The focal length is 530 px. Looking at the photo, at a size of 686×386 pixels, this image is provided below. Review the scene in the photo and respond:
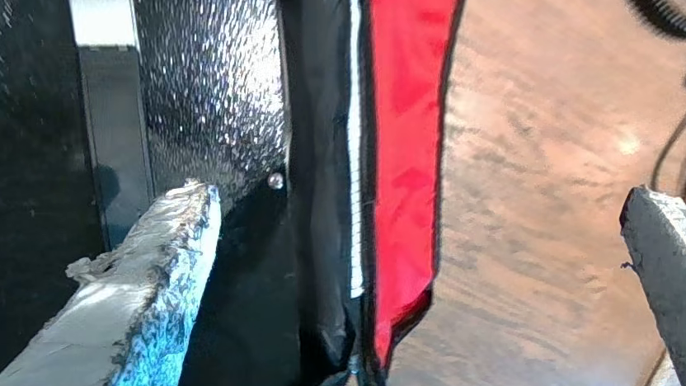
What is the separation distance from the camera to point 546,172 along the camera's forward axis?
1.656 ft

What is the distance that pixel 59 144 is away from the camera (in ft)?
0.839

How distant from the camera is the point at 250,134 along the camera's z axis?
28.8 centimetres

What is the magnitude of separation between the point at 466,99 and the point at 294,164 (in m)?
0.223

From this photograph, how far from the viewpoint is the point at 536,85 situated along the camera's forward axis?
1.586 ft

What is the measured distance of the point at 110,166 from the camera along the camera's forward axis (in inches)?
10.11

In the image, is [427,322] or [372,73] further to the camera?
[427,322]

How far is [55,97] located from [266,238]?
0.398 ft

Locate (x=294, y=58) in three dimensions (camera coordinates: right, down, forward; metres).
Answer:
(-0.025, -0.072, 0.291)

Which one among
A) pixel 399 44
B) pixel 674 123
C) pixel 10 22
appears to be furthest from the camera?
pixel 674 123

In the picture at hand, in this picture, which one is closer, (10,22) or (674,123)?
(10,22)

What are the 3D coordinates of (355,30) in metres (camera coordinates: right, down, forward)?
(0.008, -0.090, 0.300)

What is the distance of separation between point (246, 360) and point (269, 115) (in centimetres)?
13.9

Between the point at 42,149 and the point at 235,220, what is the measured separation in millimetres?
95

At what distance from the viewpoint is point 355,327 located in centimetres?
31.1

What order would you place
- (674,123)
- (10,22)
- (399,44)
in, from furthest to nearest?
(674,123), (399,44), (10,22)

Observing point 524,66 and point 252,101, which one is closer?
point 252,101

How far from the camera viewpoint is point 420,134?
1.453 ft

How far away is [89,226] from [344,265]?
0.133 m

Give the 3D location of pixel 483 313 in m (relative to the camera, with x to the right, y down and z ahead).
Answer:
(0.140, 0.119, 0.510)

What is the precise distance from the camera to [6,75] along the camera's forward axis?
0.246 metres

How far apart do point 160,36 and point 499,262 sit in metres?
0.368

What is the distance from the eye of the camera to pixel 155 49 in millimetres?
266
